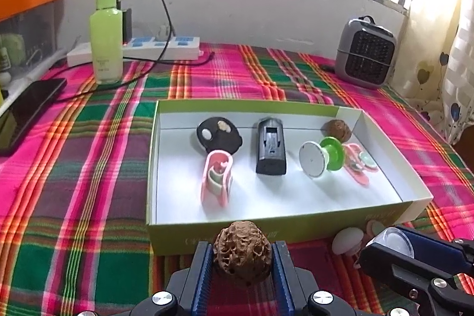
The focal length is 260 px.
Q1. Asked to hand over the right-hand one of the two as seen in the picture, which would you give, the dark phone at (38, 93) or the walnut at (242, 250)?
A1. The walnut

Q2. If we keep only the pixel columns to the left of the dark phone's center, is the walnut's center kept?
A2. No

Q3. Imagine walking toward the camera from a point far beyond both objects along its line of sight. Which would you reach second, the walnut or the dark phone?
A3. The walnut

